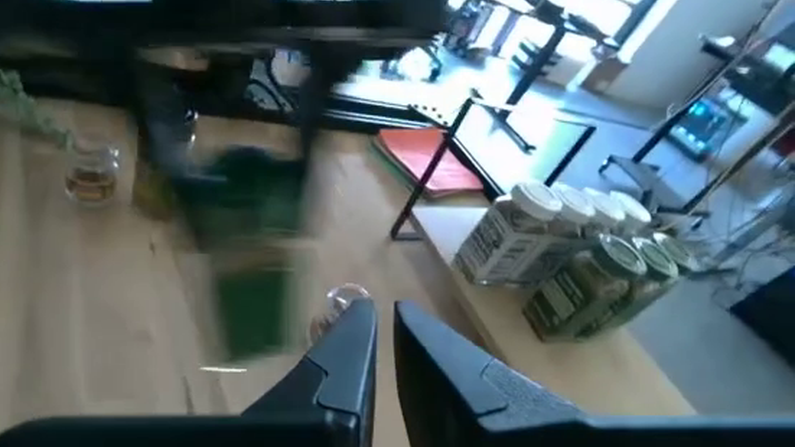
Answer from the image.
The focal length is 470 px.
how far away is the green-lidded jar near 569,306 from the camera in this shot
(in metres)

about 0.416 m

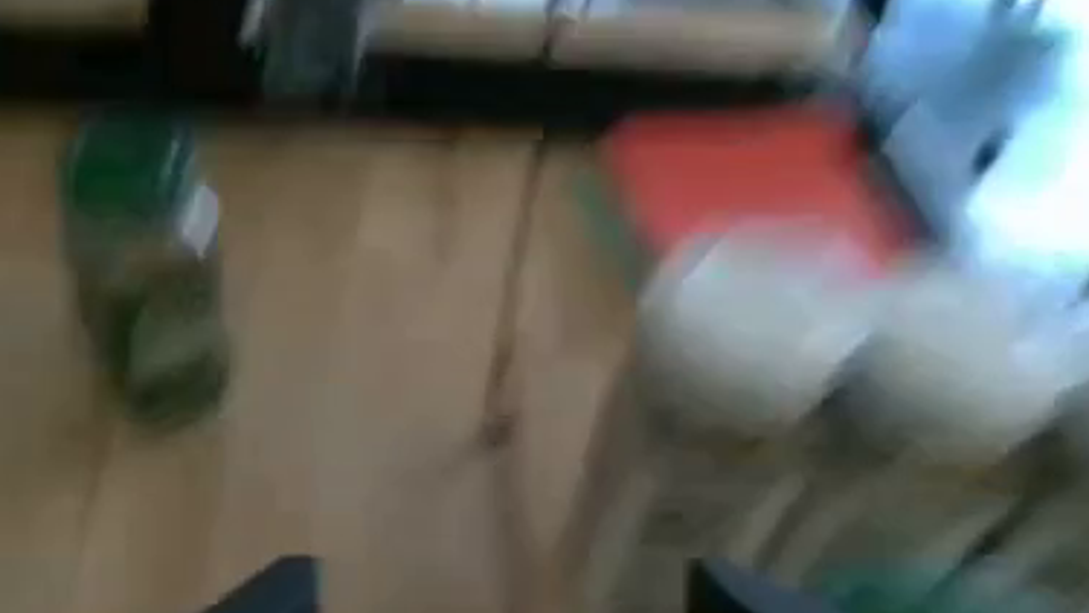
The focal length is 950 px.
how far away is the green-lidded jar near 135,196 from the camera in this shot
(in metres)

about 0.288 m

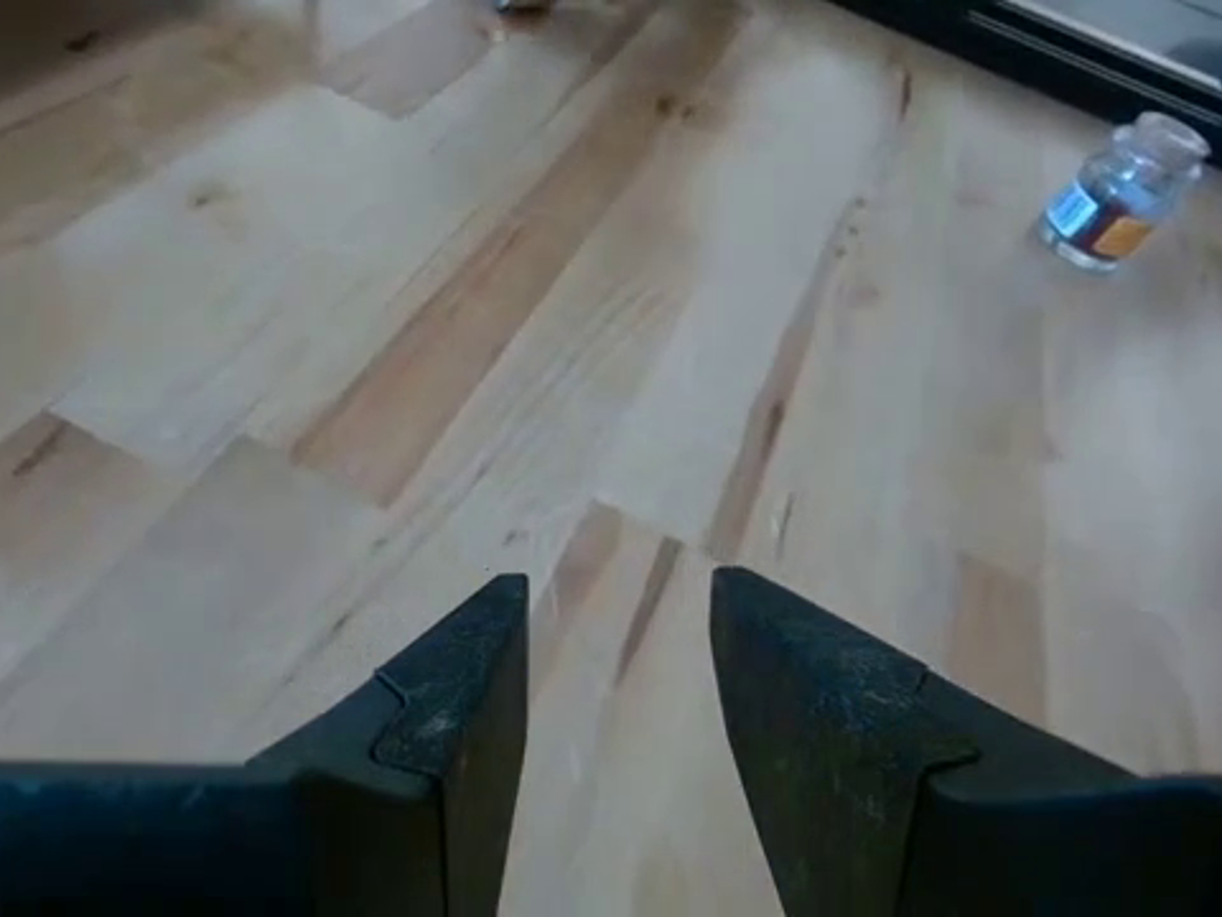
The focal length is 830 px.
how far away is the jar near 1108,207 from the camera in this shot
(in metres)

about 0.359 m

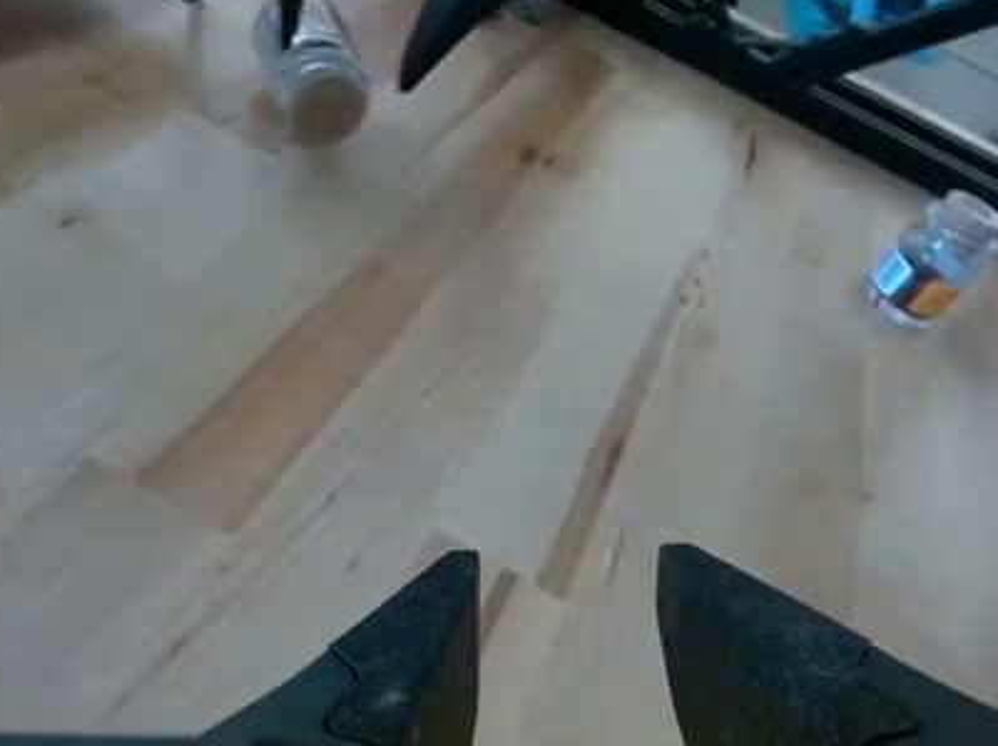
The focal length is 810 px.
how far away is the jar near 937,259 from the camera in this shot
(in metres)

about 0.386 m

